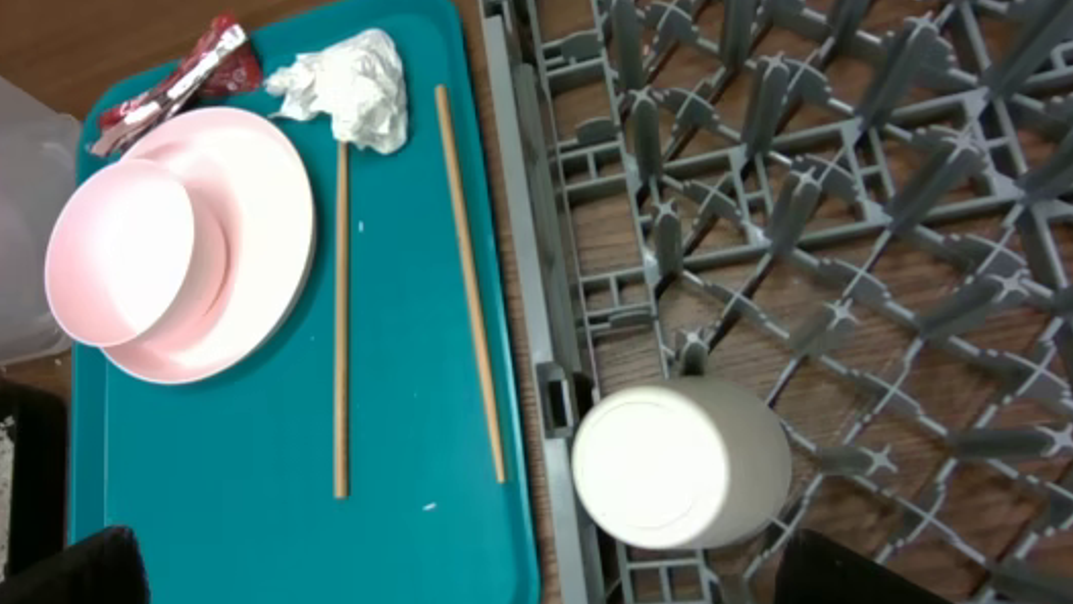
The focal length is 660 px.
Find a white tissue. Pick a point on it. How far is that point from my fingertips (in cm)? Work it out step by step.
Where the fingertips would meet: pixel (456, 564), depth ≈ 9.5 cm
White tissue: pixel (343, 82), depth ≈ 39.3 cm
Ahead = object depth - fingertip depth = 39.3 - 9.5 = 29.8 cm
Right of the fingertips ≈ -6.7 cm
Down from the fingertips ≈ -17.7 cm
Total distance = sqrt(ahead^2 + right^2 + down^2) = sqrt(29.8^2 + (-6.7)^2 + (-17.7)^2) = 35.3 cm
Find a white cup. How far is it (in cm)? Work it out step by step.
Pixel: (678, 447)
Opposite edges: (665, 383), (698, 547)
Apparent span = sqrt((698 - 665)^2 + (547 - 383)^2) = 167 px
Actual span ≈ 5.7 cm
Depth = focal length * actual span / apparent span = 660 * 5.7 / 167 = 22.5 cm
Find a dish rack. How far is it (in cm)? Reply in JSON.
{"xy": [810, 131], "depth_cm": 32.3}
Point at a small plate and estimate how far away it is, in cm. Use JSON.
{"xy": [221, 147], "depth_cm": 43.7}
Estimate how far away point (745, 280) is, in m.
0.318
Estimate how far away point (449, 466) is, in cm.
36.3
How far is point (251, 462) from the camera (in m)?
0.404
